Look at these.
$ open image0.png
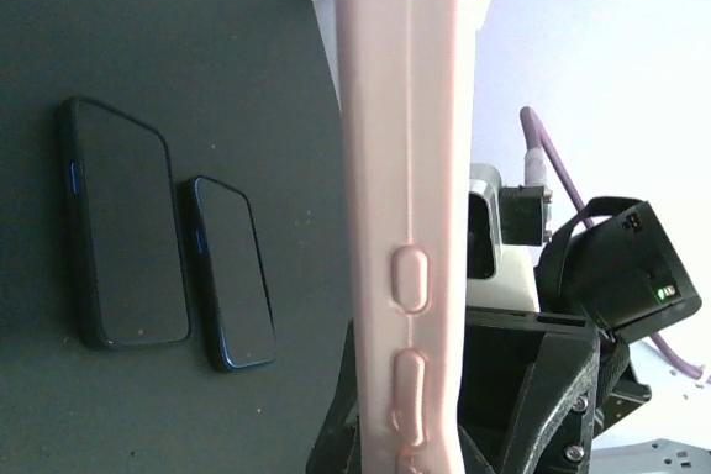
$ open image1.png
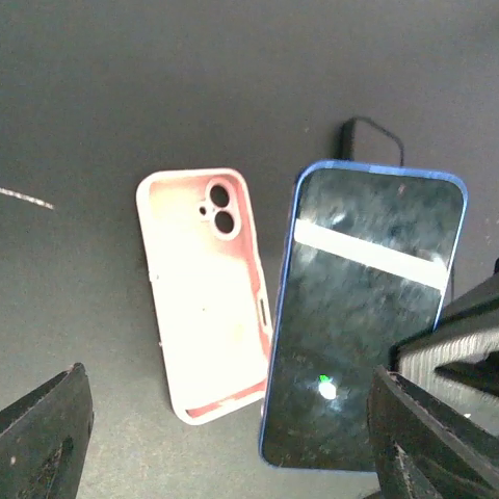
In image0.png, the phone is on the left.
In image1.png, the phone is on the right.
